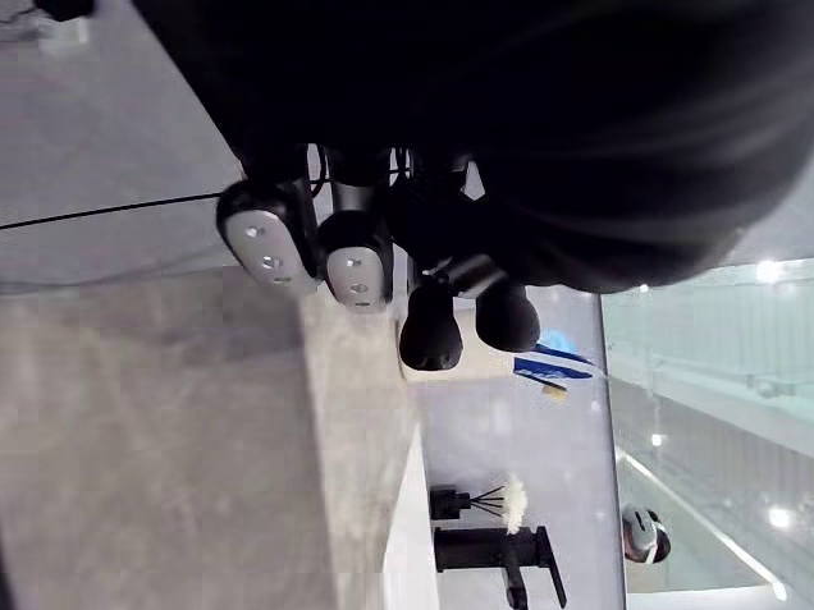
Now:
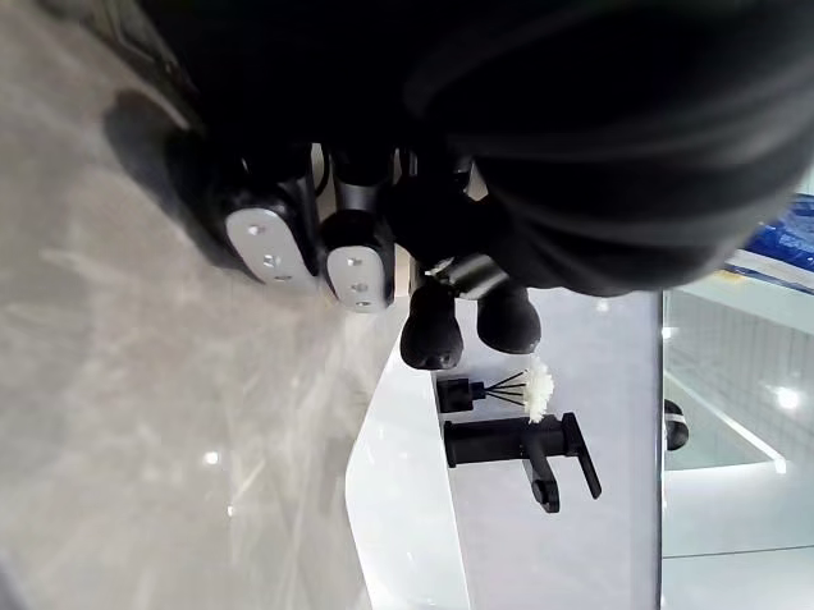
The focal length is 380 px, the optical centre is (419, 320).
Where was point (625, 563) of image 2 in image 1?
out of view
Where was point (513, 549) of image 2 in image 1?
out of view
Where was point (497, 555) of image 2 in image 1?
out of view
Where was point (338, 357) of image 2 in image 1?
[381, 496]
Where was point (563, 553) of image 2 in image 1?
out of view
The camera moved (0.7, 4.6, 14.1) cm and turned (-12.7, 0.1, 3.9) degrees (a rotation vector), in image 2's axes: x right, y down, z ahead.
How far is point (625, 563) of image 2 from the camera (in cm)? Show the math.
Match in image 1: out of view, so can't triangulate
Depth ≈ 58.3 cm
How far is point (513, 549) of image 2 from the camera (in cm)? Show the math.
Match in image 1: out of view, so can't triangulate
Depth ≈ 59.3 cm
